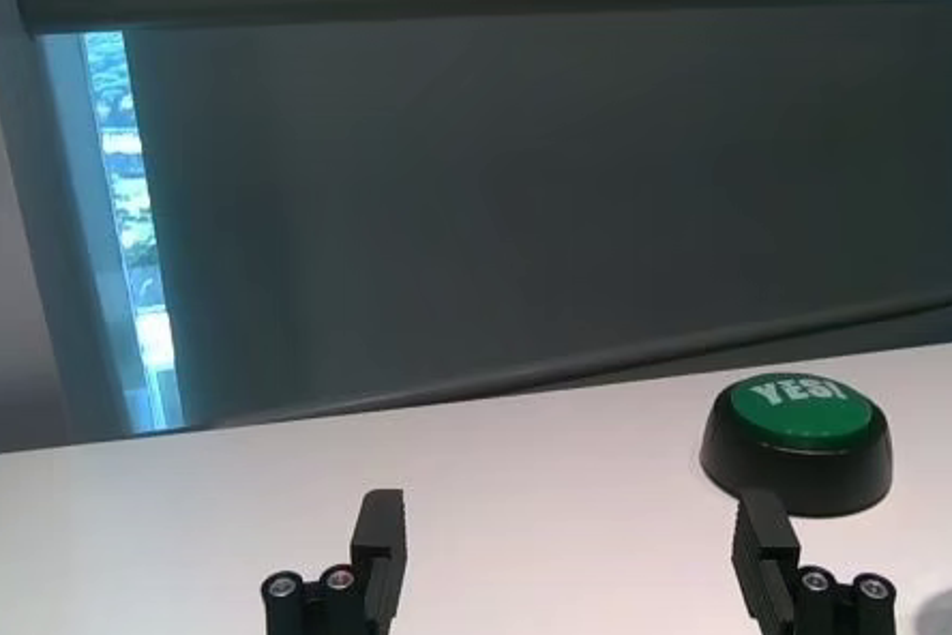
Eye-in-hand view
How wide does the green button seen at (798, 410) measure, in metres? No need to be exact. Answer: roughly 0.06 metres
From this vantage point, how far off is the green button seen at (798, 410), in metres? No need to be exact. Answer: roughly 0.37 metres
